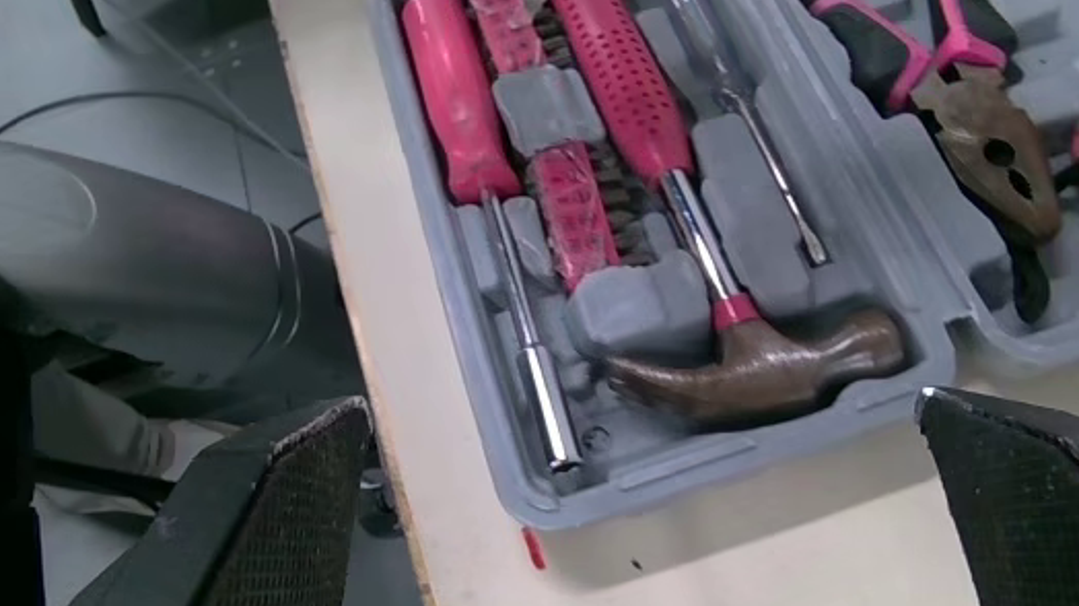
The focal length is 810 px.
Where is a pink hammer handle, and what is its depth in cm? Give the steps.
Pixel: (445, 56)
Endpoints: (427, 105), (488, 87)
Size in pixels = √((488 - 427)² + (105 - 87)²) = 64 px
Real size ≈ 2.0 cm
Depth = focal length · real size / size in pixels = 810 · 2.0 / 64 = 25.3 cm
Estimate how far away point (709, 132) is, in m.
0.242
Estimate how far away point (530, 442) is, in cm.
21.1
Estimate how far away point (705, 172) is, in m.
0.237
